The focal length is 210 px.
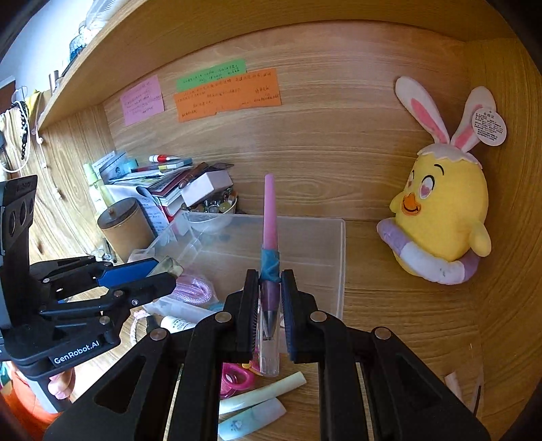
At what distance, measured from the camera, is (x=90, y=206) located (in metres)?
0.40

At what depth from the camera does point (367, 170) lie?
31.3 centimetres

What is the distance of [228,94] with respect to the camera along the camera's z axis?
0.30 meters

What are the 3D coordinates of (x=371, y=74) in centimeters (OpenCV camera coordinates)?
(15.2, -21.8, 21.7)

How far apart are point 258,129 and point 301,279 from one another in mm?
250

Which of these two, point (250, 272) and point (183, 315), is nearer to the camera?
point (250, 272)

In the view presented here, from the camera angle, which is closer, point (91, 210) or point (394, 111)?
point (394, 111)

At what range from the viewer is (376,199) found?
0.34 metres

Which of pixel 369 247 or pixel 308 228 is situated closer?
pixel 308 228

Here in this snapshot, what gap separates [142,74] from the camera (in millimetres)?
287

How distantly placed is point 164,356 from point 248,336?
3.3 centimetres

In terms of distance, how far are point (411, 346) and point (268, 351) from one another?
195mm

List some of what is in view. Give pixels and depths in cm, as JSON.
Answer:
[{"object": "pink pen", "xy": [269, 210], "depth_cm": 15.0}, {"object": "box", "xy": [340, 257], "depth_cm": 21.1}]

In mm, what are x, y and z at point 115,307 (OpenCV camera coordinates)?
(-93, 51, 97)

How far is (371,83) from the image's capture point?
226mm

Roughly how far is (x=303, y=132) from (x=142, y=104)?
0.36 meters

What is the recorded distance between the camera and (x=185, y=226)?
0.34 m

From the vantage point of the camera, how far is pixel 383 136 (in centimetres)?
26.9
